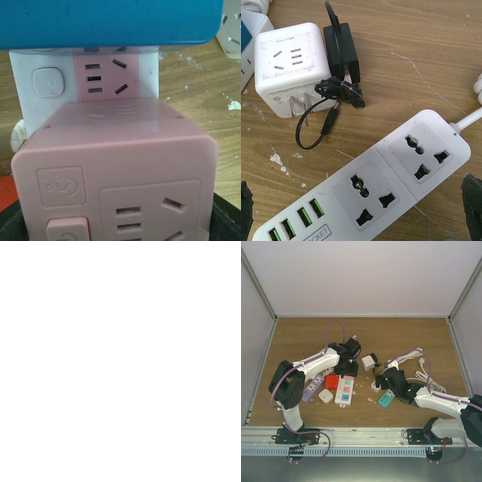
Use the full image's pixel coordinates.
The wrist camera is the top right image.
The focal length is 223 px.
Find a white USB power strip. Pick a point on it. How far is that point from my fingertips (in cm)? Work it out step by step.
Where the fingertips would meet: at (357, 193), depth ~ 9.6 cm
White USB power strip: at (401, 167), depth ~ 15.5 cm
Ahead = object depth - fingertip depth = 15.5 - 9.6 = 5.9 cm
Right of the fingertips ~ 3.1 cm
Down from the fingertips ~ 0.2 cm
Distance = sqrt(ahead**2 + right**2 + down**2) = sqrt(5.9**2 + 3.1**2 + 0.2**2) = 6.7 cm
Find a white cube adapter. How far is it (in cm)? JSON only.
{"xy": [291, 64], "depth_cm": 16.6}
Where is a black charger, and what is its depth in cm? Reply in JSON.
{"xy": [340, 51], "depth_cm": 19.7}
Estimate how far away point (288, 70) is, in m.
0.16
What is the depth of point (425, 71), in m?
0.22
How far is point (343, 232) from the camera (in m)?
0.14
